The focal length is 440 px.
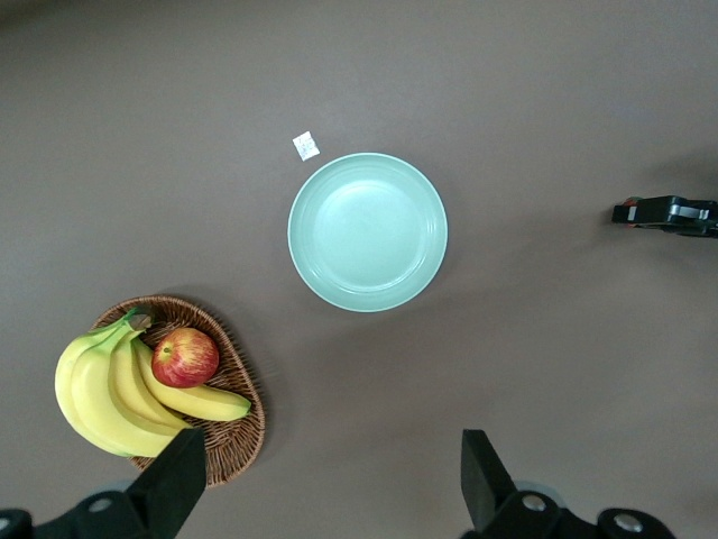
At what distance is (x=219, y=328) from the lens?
55.3 cm

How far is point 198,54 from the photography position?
52.2 centimetres

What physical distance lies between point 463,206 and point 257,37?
325 mm

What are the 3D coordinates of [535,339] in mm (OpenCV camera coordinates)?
(235, 89, 589)

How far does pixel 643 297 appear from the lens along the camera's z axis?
0.58 meters

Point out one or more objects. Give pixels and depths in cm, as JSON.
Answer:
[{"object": "brown wicker basket", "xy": [230, 439], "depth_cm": 60.5}, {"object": "small white tag", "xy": [305, 145], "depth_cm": 54.2}, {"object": "pale mint-green plate", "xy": [367, 233], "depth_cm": 55.7}]

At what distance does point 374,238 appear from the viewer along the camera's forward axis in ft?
1.83

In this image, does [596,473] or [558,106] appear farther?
[596,473]

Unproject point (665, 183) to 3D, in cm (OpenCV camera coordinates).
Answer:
(38.9, -11.6, 55.2)

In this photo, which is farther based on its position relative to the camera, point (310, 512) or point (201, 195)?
point (310, 512)

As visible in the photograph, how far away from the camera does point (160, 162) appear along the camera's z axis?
545 mm

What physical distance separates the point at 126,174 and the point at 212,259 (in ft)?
0.49

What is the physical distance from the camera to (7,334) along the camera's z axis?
0.58 metres

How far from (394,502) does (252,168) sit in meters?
0.51

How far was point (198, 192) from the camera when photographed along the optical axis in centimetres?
55.2

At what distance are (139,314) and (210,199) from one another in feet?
0.54

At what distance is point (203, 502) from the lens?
63.3cm

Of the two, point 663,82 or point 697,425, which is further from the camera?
point 697,425
